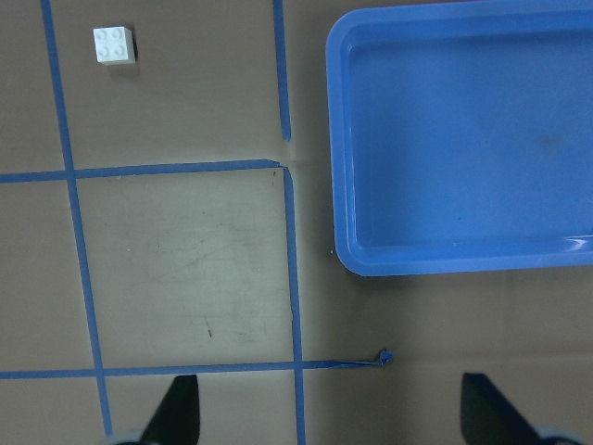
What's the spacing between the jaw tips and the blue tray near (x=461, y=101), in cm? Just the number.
38.0

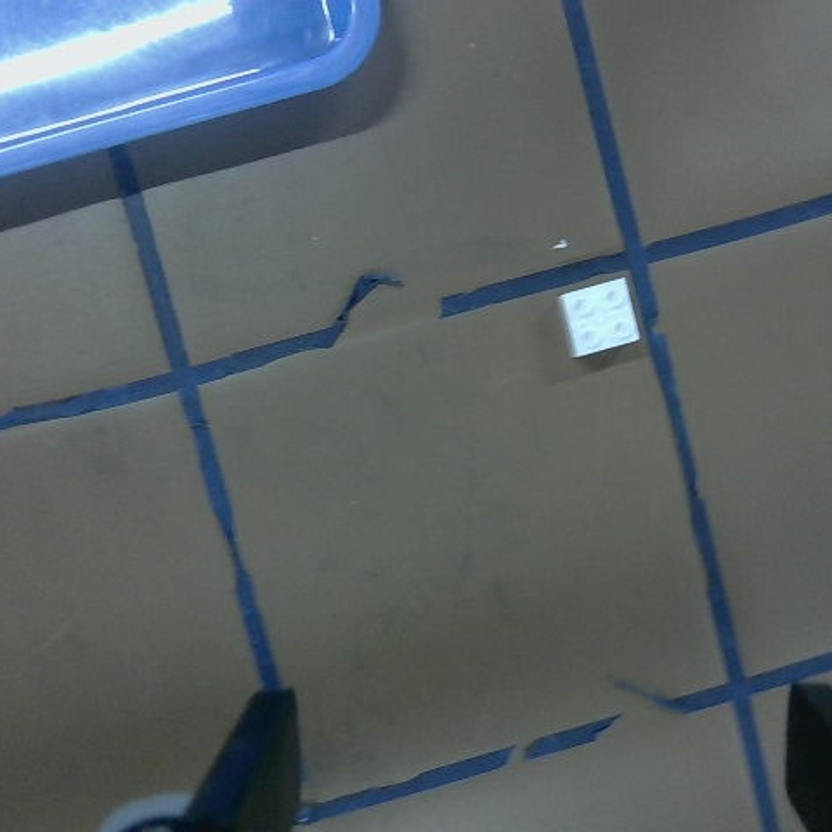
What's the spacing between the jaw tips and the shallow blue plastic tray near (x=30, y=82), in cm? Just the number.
39.9

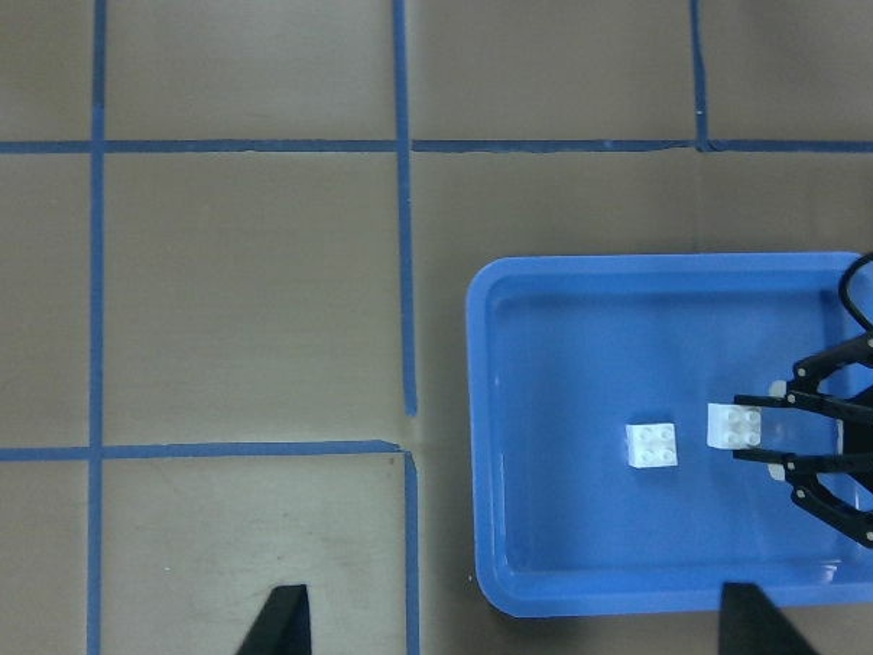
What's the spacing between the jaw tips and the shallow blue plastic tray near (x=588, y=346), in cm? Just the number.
38.9

